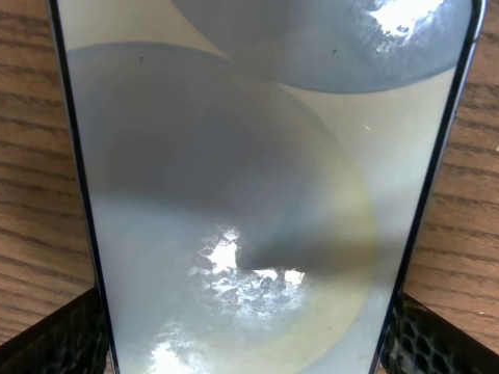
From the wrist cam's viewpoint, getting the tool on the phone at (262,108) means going up.
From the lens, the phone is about 0.07 metres away.
